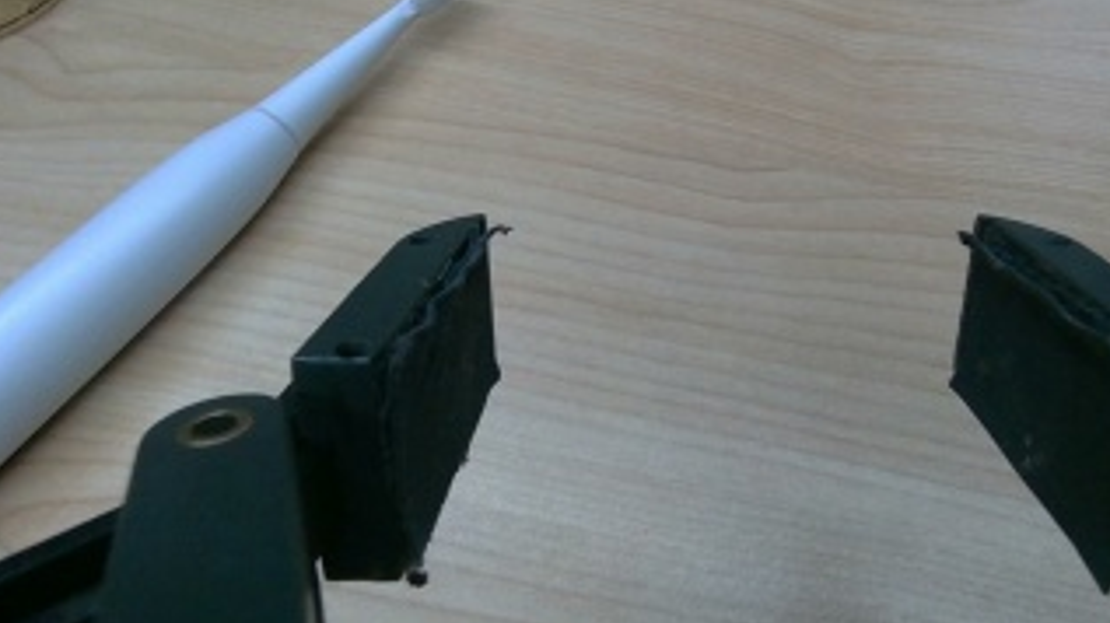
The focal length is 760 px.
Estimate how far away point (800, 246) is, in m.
0.189
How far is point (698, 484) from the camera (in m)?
0.154
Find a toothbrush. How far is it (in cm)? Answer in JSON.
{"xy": [15, 362], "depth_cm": 15.5}
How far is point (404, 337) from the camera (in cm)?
7.1
